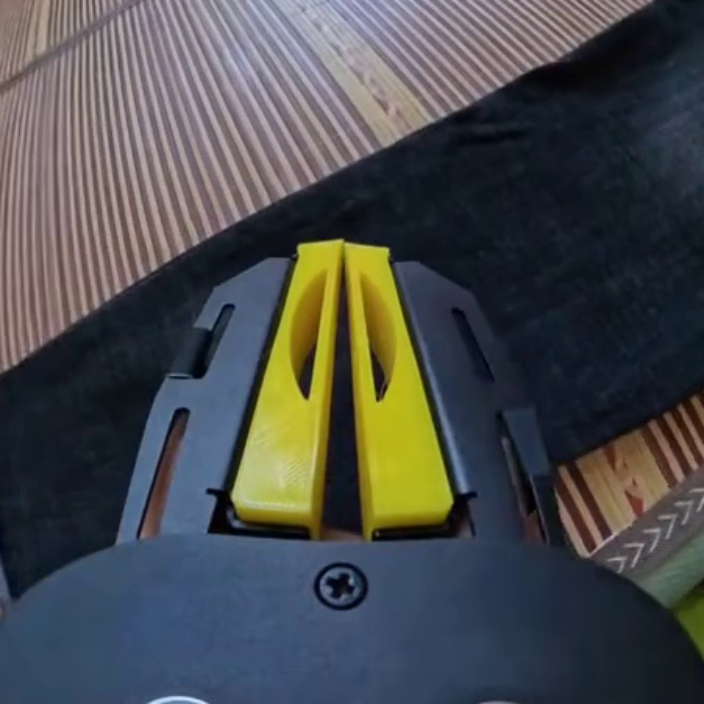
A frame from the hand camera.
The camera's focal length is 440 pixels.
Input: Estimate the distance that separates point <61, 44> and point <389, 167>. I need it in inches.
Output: roughly 28.6 inches
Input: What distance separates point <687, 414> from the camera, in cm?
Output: Somewhere near 31.8 centimetres.
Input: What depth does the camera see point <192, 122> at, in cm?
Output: The depth is 43.1 centimetres.
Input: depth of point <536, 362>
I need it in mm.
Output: About 325 millimetres from the camera.
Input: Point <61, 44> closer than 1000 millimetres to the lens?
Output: yes
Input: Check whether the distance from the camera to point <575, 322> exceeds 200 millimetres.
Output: yes
